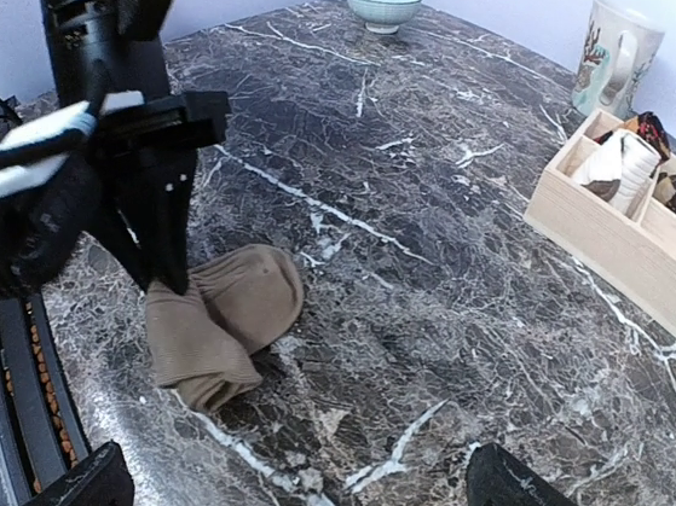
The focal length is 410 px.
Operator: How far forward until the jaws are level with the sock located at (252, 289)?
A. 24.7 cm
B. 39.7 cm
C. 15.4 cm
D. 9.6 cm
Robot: C. 15.4 cm
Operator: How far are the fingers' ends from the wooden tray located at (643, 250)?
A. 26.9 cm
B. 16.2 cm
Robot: A. 26.9 cm
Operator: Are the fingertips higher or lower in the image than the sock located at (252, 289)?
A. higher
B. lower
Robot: B. lower
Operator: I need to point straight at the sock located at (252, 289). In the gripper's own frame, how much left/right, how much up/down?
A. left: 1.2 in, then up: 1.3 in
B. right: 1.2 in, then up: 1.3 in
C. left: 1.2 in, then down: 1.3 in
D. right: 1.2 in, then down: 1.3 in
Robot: C. left: 1.2 in, then down: 1.3 in
